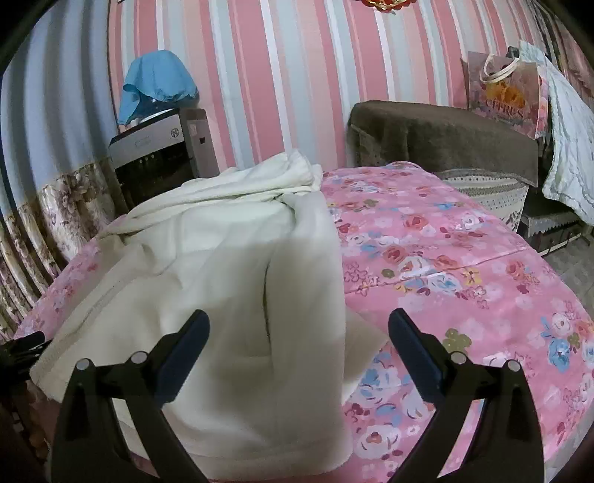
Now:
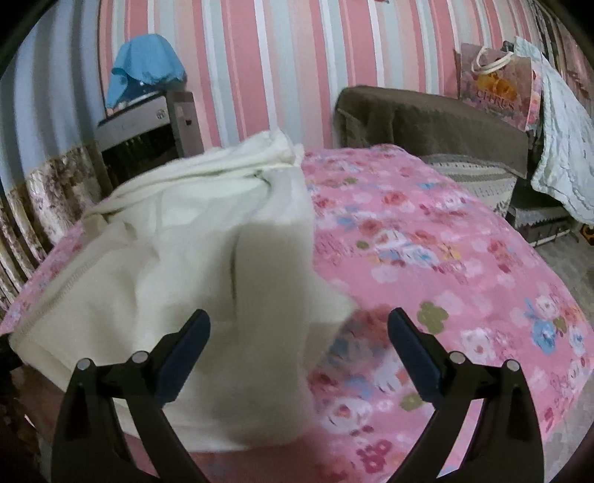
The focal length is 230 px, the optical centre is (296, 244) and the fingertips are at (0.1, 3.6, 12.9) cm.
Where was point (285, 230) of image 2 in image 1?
[311, 259]
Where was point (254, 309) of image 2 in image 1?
[290, 346]
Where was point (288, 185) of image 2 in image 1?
[311, 211]
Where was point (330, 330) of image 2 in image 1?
[361, 361]
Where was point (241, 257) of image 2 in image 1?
[271, 289]
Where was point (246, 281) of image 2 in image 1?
[277, 314]
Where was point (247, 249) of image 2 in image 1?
[276, 281]
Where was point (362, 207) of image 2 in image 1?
[384, 232]
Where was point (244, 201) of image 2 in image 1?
[265, 227]
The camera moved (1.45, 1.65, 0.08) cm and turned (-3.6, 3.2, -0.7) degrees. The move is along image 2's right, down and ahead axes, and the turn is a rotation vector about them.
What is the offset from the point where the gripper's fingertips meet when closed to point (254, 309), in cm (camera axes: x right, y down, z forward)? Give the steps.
Same point in image 1: (290, 346)
Lens distortion: small
Corrected for the turn = (290, 346) rotated by (3.6, -3.2, 0.7) degrees = (276, 329)
Shift in x = 276 − 254 = 22 px
Pixels from centre = 276 − 296 = -20 px
Depth = (focal length × move right − pixels from centre × move ahead) ÷ shift = (230 × 1.45 − (-20) × 0.08) ÷ 22 = (333.5 − (-1.6)) ÷ 22 = 335.1 ÷ 22 = 15.2 cm
Right of the camera ≈ -2.9 cm
Down from the camera ≈ 4.5 cm
Offset = (right, down, depth) − fingertips = (-2.9, 4.5, 15.2) − (0.1, 3.6, 12.9) = (-3.0, 0.9, 2.3) cm
Between the fingers? no
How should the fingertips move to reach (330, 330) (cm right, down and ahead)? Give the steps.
Same point in image 1: (361, 361)
Lens distortion: too large to triangulate
Estimated depth ≈ 14.5 cm
Right of the camera ≈ 2.3 cm
Down from the camera ≈ 5.7 cm
Offset = (right, down, depth) − fingertips = (2.3, 5.7, 14.5) − (0.1, 3.6, 12.9) = (2.2, 2.1, 1.6) cm
Between the fingers? no
